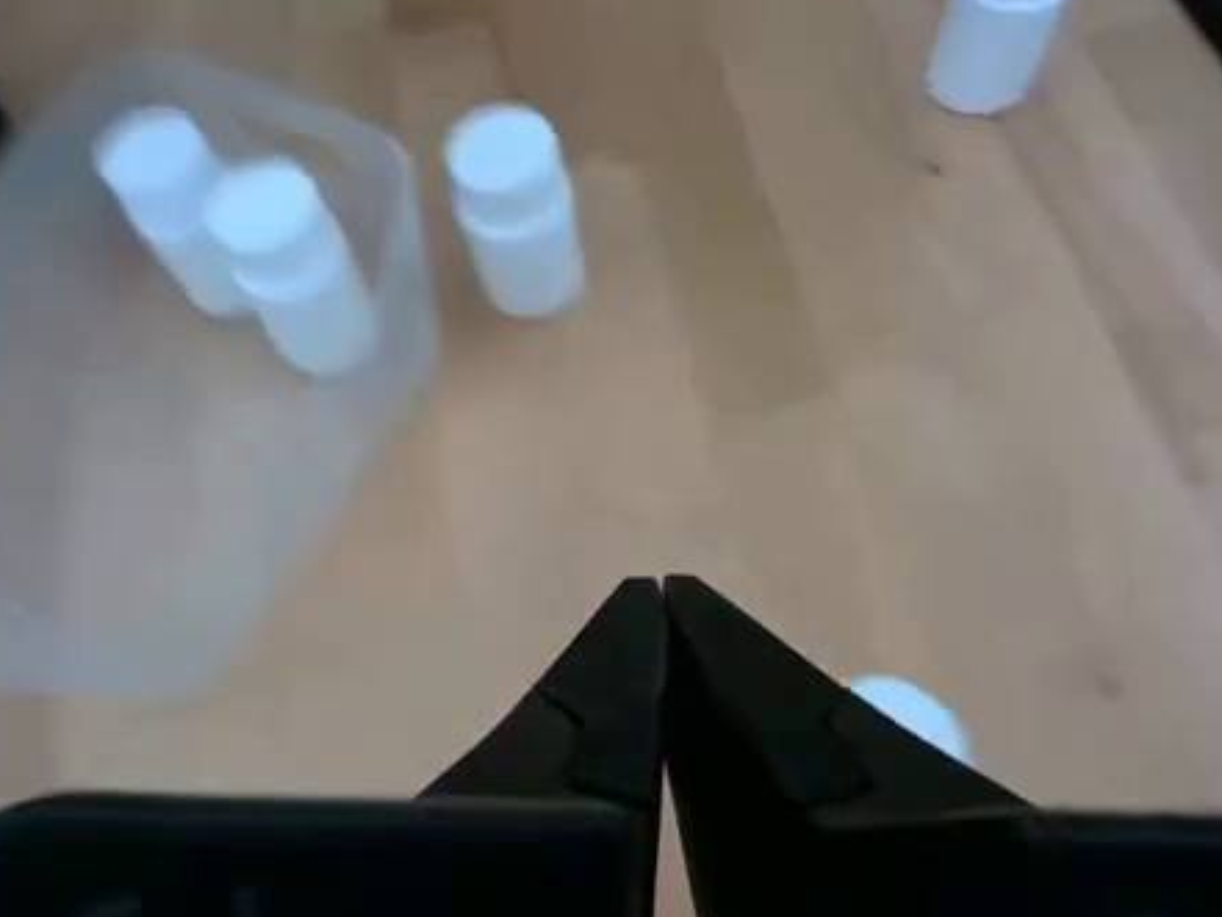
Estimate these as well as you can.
64 millimeters: is the bottle located at (505, 162) wider than that?
a. Yes
b. No
-> b
20 millimeters: is the white cap located at (156, 162) wider than that?
a. No
b. Yes
-> b
I'd like the real length of the bottle located at (505, 162), please.
a. 22 millimeters
b. 75 millimeters
c. 41 millimeters
d. 138 millimeters
-> b
What's the depth of the bottle located at (505, 162) in this frame?
a. 182 millimeters
b. 285 millimeters
-> b
